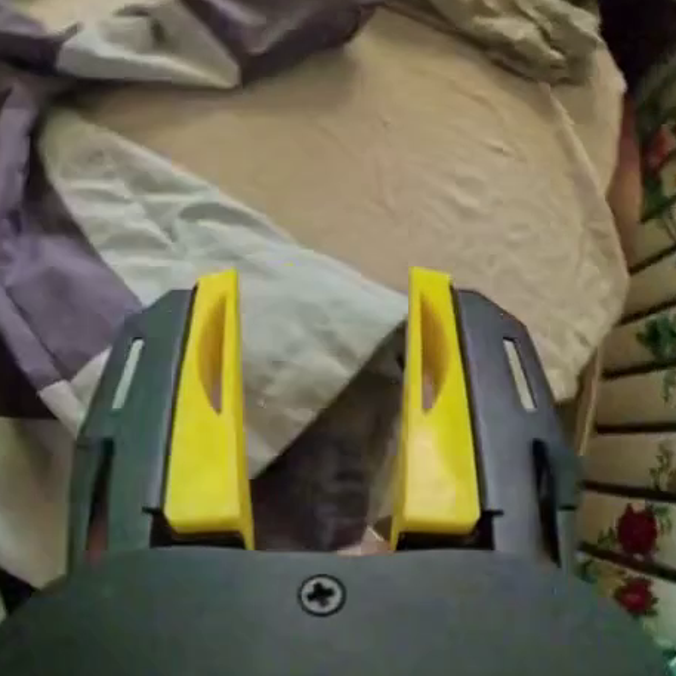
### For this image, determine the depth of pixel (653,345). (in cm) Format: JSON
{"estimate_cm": 79.3}

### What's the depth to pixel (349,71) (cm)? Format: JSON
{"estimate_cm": 40.0}

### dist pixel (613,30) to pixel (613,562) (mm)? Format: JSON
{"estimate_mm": 1366}

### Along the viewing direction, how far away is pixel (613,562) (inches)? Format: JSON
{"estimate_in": 26.8}

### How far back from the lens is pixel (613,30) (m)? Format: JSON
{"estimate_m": 0.832}

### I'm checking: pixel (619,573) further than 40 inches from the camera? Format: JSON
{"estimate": false}

